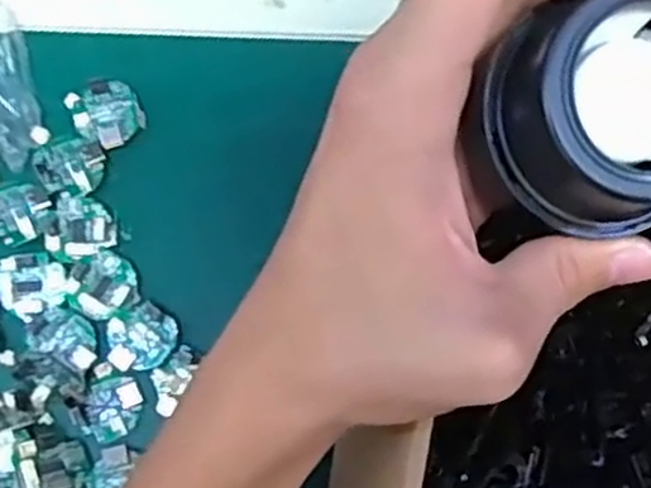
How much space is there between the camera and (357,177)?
196 mm

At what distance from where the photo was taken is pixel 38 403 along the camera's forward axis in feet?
1.015

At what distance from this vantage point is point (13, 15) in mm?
357

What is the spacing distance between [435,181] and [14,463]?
0.603ft

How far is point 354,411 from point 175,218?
0.148m

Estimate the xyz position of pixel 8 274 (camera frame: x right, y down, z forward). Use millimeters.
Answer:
(-109, 12, 319)

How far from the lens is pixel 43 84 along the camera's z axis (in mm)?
347

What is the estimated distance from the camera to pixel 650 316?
29.4 centimetres

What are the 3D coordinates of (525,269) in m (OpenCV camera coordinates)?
(0.049, 0.007, 0.210)

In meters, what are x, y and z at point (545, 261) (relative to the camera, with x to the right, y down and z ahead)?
(0.054, 0.005, 0.212)

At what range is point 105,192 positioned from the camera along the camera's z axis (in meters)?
0.332

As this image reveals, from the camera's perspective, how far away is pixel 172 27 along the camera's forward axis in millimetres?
358

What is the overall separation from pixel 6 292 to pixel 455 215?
186 millimetres

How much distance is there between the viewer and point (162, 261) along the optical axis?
1.072ft

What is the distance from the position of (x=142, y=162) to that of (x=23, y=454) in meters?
0.114

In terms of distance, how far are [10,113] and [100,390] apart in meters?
0.104

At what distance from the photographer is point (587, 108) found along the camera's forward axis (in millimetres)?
201

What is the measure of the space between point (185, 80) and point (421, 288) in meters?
0.187
